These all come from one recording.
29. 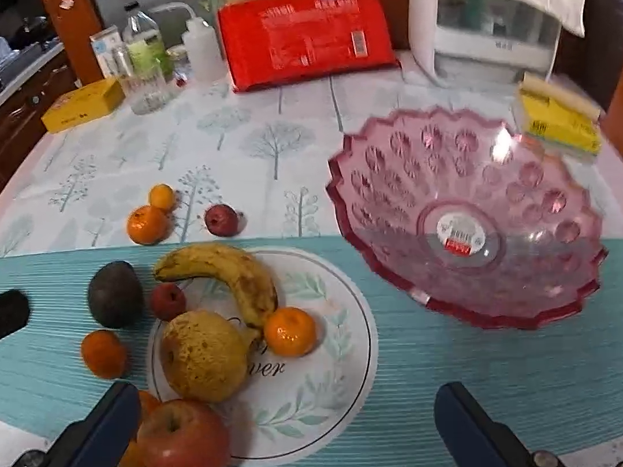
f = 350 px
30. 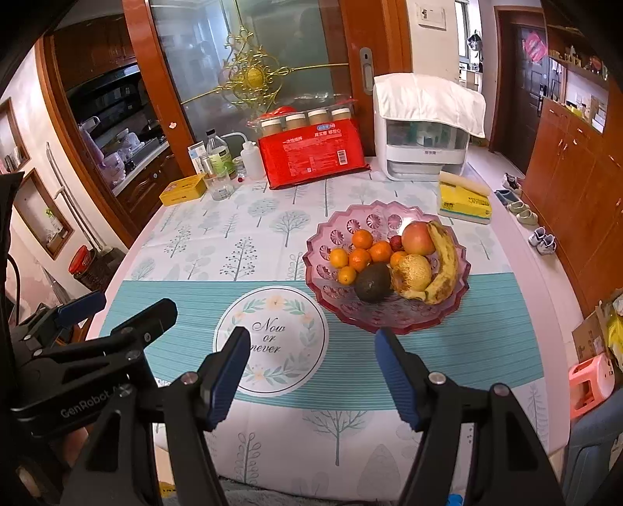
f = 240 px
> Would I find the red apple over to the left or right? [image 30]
right
